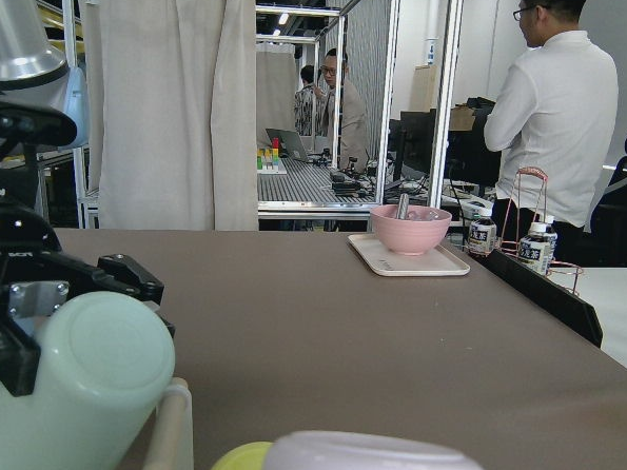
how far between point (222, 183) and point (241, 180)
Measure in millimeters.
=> Roughly 75 mm
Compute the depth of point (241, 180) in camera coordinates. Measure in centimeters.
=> Roughly 192.0 cm
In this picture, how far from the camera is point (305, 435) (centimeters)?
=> Roughly 11.2 cm
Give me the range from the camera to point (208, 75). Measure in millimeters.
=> Roughly 1845 mm
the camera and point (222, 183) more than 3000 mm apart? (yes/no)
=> No
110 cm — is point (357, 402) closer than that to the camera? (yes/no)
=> Yes
